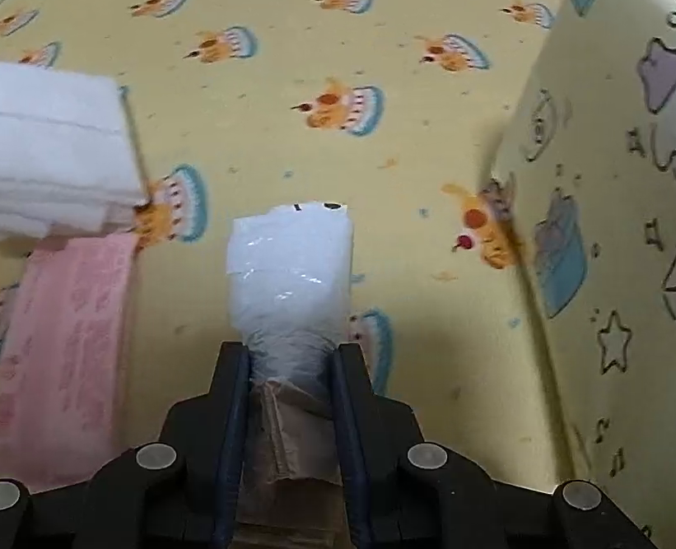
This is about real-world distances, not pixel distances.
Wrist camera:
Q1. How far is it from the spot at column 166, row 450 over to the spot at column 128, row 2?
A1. 30.5 centimeters

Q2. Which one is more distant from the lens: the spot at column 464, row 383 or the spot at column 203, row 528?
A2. the spot at column 464, row 383

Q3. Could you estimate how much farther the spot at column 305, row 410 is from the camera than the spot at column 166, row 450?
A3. 3.3 centimeters

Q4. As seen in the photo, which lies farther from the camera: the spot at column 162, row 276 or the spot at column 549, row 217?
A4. the spot at column 162, row 276

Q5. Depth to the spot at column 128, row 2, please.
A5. 27.7 centimeters

